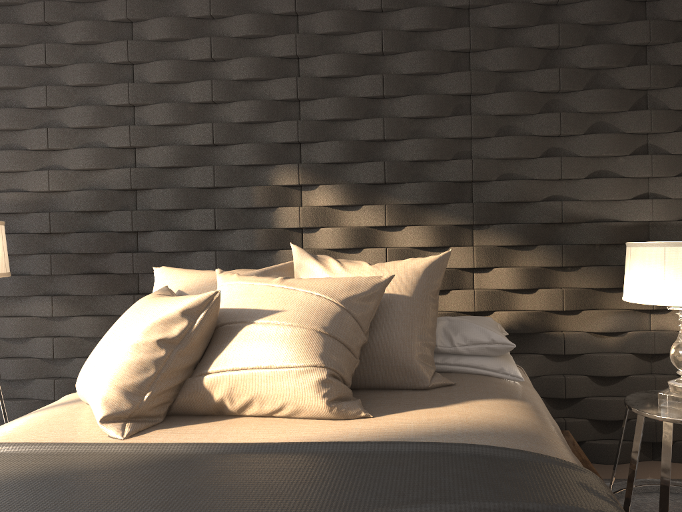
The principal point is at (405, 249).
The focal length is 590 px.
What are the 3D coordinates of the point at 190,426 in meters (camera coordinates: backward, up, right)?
(-1.64, -0.49, -0.60)

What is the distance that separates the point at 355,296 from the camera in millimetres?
1859

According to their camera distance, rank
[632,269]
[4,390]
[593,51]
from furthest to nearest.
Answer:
[4,390] > [593,51] > [632,269]

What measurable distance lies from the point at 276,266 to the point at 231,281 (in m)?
0.32

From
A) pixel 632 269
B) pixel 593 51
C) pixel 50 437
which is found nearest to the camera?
pixel 50 437

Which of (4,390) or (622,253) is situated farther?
(4,390)

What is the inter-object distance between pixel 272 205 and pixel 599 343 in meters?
1.63

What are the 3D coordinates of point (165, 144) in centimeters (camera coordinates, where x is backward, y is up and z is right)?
(-278, 50, -114)

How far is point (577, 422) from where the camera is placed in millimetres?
2661

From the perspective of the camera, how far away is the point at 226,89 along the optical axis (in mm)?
2734

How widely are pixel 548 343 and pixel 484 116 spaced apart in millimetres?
1071

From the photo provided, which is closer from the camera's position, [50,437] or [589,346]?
[50,437]

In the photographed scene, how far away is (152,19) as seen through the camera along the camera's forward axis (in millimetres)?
2762

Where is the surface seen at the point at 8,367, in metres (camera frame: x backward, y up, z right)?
(-2.80, -0.56, -1.90)

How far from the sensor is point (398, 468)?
4.10 feet

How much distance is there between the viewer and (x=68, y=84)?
2.79 m

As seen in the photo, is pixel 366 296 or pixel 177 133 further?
pixel 177 133

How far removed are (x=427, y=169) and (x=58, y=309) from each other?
6.14ft

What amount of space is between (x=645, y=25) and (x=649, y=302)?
51.3 inches

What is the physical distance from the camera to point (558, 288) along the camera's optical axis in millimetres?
2695

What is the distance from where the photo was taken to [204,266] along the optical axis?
2749 mm

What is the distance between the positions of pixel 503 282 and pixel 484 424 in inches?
44.3

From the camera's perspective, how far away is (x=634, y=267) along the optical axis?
2213 mm
